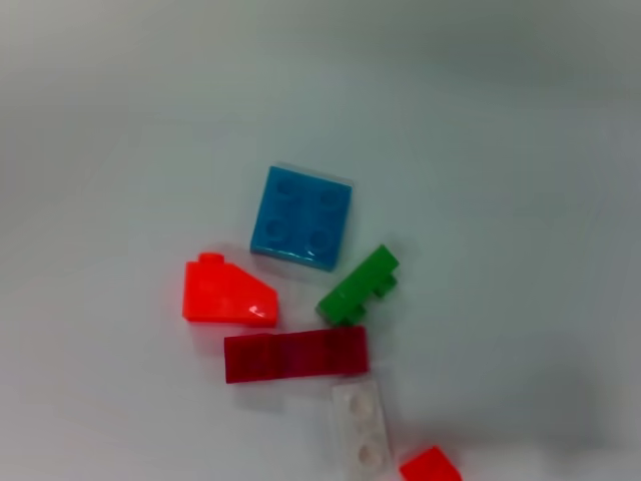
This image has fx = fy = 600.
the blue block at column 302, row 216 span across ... 1.3 inches
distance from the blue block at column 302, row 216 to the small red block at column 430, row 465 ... 3.7 inches
